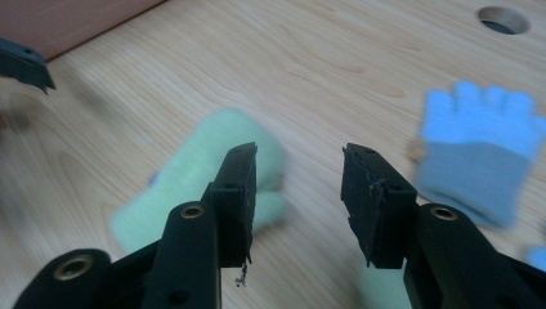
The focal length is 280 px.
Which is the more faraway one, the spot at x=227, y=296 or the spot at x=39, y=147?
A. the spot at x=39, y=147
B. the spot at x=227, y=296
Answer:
A.
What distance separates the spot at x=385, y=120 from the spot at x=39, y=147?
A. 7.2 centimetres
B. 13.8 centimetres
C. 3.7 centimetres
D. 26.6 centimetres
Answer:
D.
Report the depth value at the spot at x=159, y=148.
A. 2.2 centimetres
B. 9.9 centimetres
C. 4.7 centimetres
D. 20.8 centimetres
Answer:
D.
